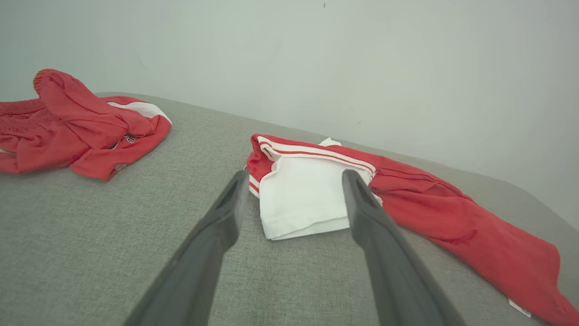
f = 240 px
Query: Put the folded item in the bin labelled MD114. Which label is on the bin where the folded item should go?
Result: The folded item should go in the bin labelled MD114.
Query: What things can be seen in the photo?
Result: Red and white garments, grey surface, pale wall, gripper fingers
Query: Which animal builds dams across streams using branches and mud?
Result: The beaver
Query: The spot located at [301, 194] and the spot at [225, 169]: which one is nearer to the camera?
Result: the spot located at [301, 194]
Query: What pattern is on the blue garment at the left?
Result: It's red, not blue, with some white.
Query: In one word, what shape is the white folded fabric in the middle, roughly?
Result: Rectangular
